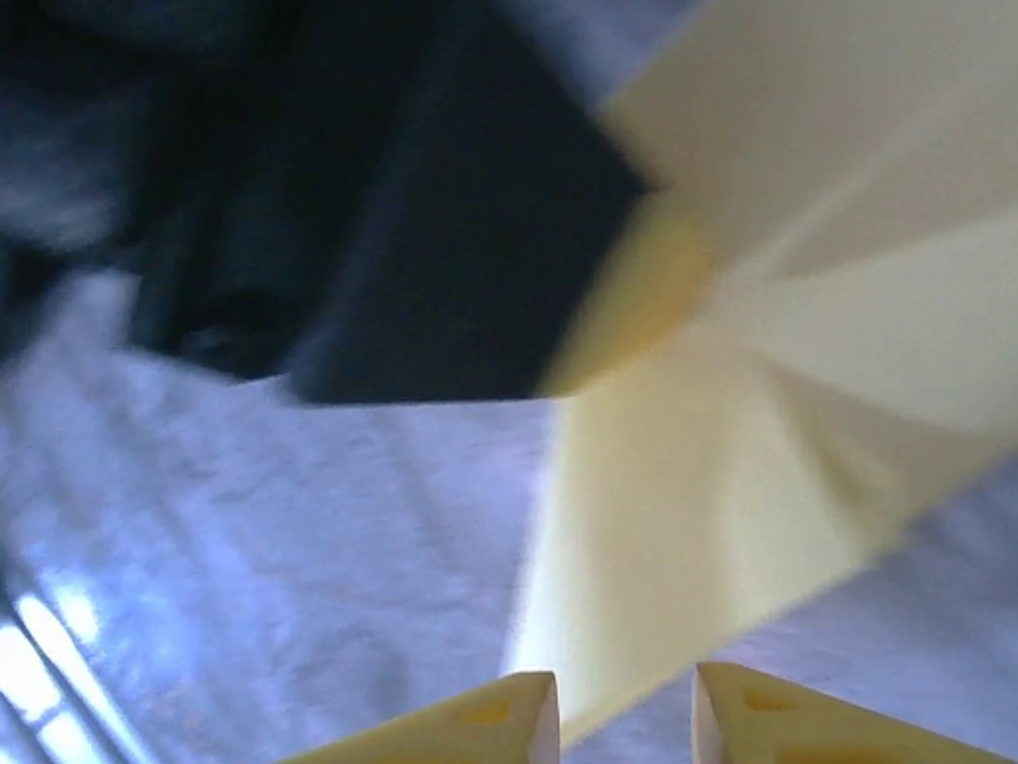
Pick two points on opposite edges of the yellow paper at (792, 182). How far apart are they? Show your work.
Actual span ≈ 9.5 cm
Endpoints: (686, 28), (988, 466)
Span in pixels = √((988 − 686)² + (466 − 28)²) = 532 px
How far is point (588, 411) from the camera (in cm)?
15.8
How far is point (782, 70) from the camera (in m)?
0.14
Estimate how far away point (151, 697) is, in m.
0.23
